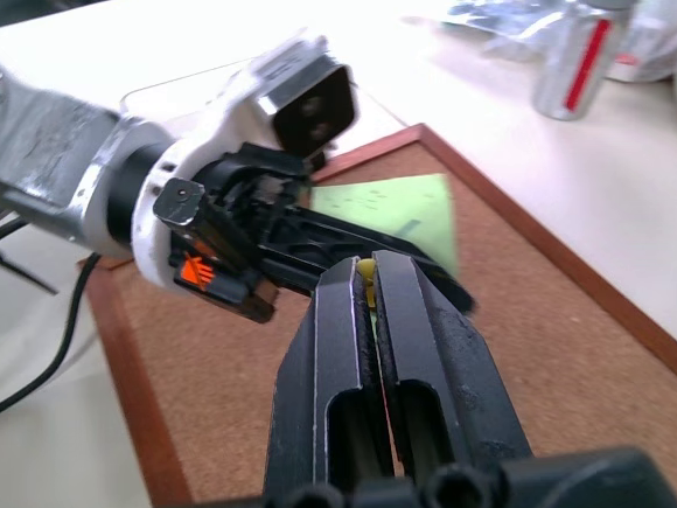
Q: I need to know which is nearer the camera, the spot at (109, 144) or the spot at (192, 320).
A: spot at (109, 144)
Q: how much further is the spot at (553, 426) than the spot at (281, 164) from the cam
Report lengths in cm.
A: 8.3
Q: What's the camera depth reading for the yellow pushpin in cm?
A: 9.6
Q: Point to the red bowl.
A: Not found.
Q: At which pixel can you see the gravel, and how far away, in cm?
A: Can't see any gravel.
